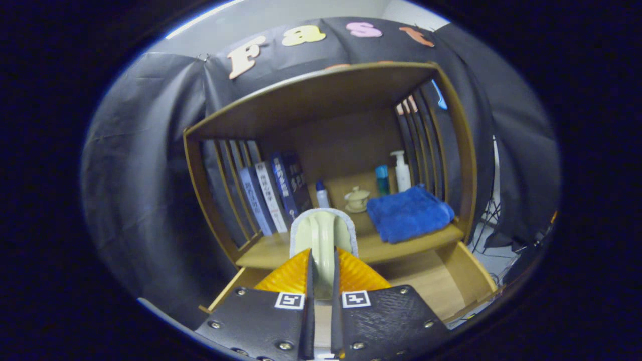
How far off is point x=330, y=134 from whoever took this picture? -> roughly 22.4 inches
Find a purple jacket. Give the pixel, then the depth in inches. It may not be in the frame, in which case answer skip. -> skip
farther from camera: point x=417, y=249 or point x=261, y=81? -> point x=261, y=81
